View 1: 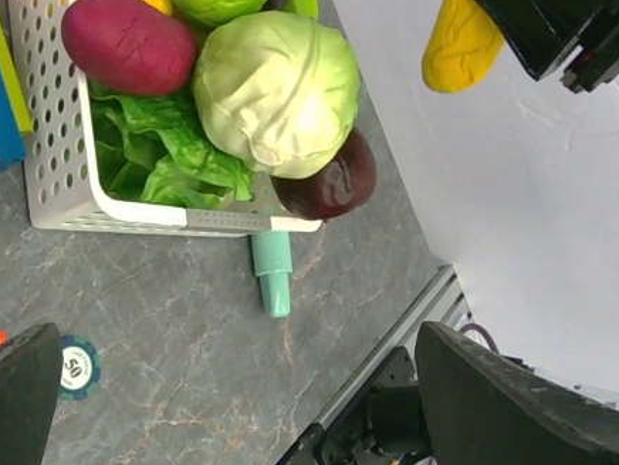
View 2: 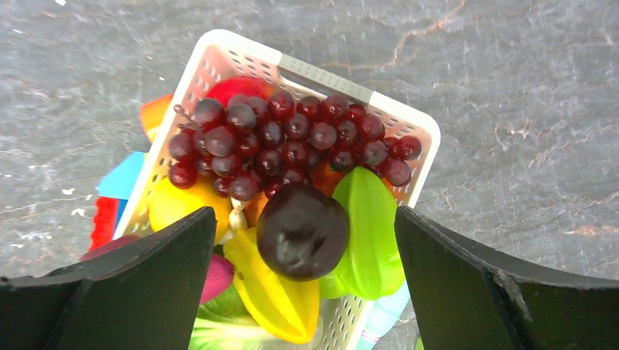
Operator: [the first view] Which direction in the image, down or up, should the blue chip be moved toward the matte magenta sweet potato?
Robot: Up
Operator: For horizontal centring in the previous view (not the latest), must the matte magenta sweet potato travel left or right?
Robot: Right
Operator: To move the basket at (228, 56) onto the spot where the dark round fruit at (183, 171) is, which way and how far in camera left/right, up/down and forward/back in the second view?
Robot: 2.2 cm to the left, 10.1 cm down, 4.3 cm back
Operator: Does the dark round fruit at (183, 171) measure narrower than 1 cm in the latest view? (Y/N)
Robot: N
